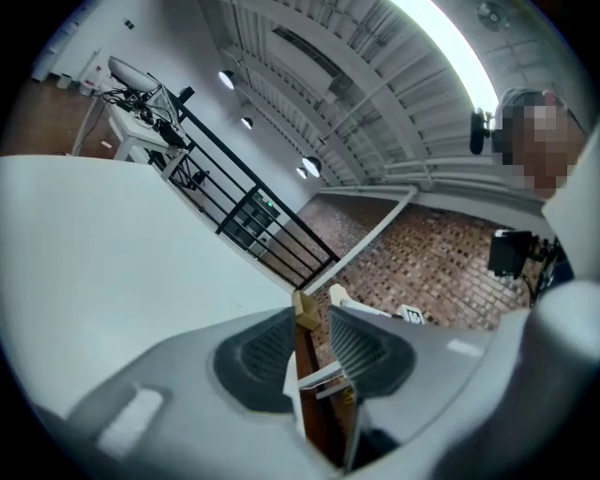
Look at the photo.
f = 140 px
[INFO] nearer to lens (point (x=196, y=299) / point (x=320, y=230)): point (x=196, y=299)
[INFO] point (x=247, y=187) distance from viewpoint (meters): 4.85
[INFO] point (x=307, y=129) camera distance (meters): 3.38
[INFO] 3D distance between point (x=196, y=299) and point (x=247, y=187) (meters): 5.35
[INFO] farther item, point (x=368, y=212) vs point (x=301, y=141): point (x=301, y=141)
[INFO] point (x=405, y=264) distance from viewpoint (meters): 1.24
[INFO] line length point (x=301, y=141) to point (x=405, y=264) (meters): 4.43
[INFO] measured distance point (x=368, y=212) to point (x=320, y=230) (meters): 1.19
